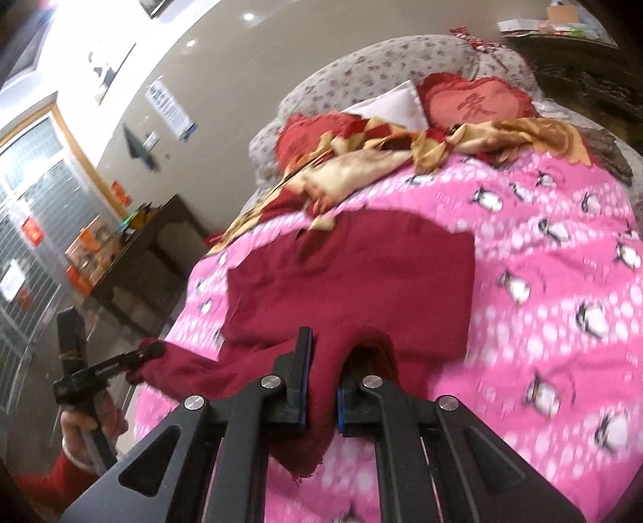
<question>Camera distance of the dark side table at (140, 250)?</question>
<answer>55.3 inches.</answer>
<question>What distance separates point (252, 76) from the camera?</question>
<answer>39.7 inches.</answer>
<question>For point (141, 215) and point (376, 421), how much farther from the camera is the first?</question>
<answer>58.9 inches.</answer>
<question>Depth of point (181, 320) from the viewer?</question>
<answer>20.8 inches.</answer>
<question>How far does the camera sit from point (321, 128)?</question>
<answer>29.2 inches.</answer>
